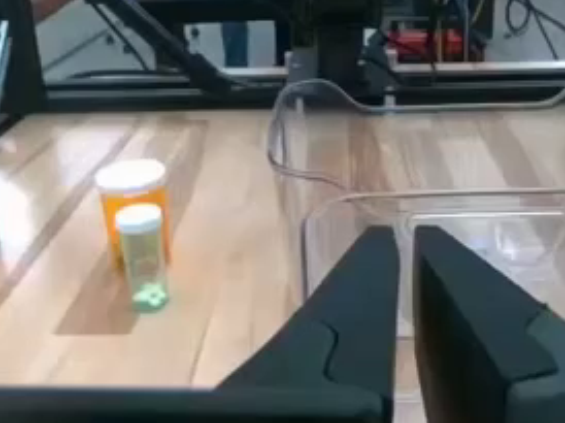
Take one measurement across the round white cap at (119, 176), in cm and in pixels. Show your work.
True size ≈ 4.1 cm
Edges: (95, 176), (163, 176)
Size in pixels = 163 − 95 = 68 px
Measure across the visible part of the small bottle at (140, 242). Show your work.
True size ≈ 6.5 cm
Edges: (138, 204), (146, 309)
Size in pixels = √((146 − 138)² + (309 − 204)²) = 105 px
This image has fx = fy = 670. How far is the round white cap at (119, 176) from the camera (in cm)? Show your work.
Distance = focal length × true size ÷ size in pixels = 670 × 4.1 ÷ 68 = 40.4 cm
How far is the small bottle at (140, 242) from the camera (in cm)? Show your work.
Distance = focal length × true size ÷ size in pixels = 670 × 6.5 ÷ 105 = 41.5 cm
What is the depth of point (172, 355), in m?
0.35
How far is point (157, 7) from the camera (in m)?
1.04
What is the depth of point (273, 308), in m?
0.39
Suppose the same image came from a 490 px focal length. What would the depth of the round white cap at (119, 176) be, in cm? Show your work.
Distance = focal length × true size ÷ size in pixels = 490 × 4.1 ÷ 68 = 29.5 cm
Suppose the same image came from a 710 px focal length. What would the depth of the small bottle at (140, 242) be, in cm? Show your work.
Distance = focal length × true size ÷ size in pixels = 710 × 6.5 ÷ 105 = 44.0 cm
